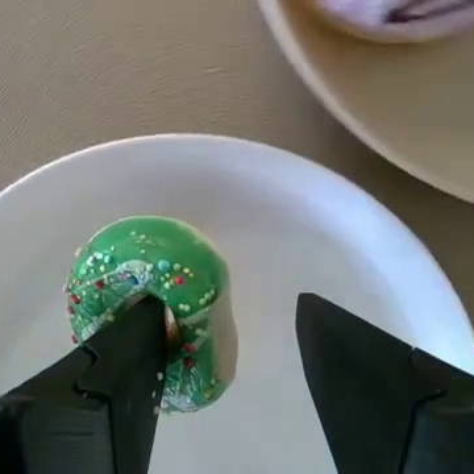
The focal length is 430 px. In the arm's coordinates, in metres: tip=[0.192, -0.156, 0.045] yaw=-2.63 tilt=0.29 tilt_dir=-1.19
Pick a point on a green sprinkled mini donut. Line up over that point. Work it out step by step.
Green sprinkled mini donut: at (152, 277)
Going straight down, the gripper lands at: (240, 315)
Offset right in the image ~ -0.021 m
Offset up in the image ~ 0.012 m
Image right, in the arm's axes = (cos(yaw), sin(yaw)) = (cos(-2.63), sin(-2.63)) = (-0.872, -0.490)
Image up, in the arm's axes = (-sin(yaw), cos(yaw)) = (0.490, -0.872)
Move = offset right * image right + offset up * image up = -0.021 * (-0.872, -0.490) + 0.012 * (0.490, -0.872) = (0.024, 0.000) m
New position = tip + move = (0.192, -0.156) + (0.024, 0.000) = (0.216, -0.156) m
Distance to move = sqrt(0.024**2 + 0.000**2) = 0.024 m
Lined up before the move (within 0.02 m)? 0.024 >= 0.02, so no
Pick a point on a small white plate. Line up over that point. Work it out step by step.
Small white plate: at (342, 224)
Going straight down, the gripper lands at: (240, 315)
Offset right in the image ~ 0.037 m
Offset up in the image ~ 0.023 m
Image right, in the arm's axes = (cos(yaw), sin(yaw)) = (cos(-2.63), sin(-2.63)) = (-0.872, -0.490)
Image up, in the arm's axes = (-sin(yaw), cos(yaw)) = (0.490, -0.872)
Move = offset right * image right + offset up * image up = 0.037 * (-0.872, -0.490) + 0.023 * (0.490, -0.872) = (-0.021, -0.038) m
New position = tip + move = (0.192, -0.156) + (-0.021, -0.038) = (0.171, -0.194) m
Distance to move = sqrt((-0.021)**2 + (-0.038)**2) = 0.043 m
Lined up before the move (within 0.02 m)? 0.043 >= 0.02, so no
